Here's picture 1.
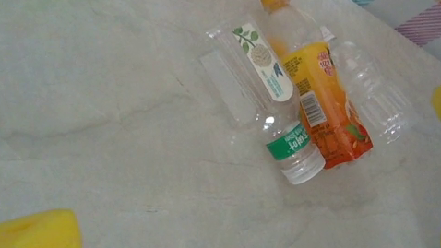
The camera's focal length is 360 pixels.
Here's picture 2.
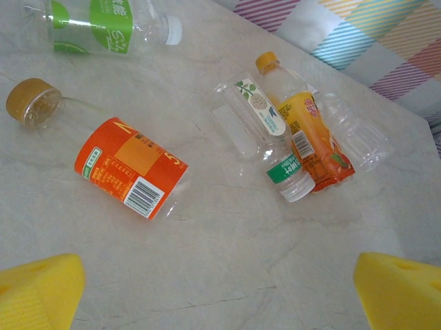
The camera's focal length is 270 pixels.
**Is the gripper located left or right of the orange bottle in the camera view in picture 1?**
left

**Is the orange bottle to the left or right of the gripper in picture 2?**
left

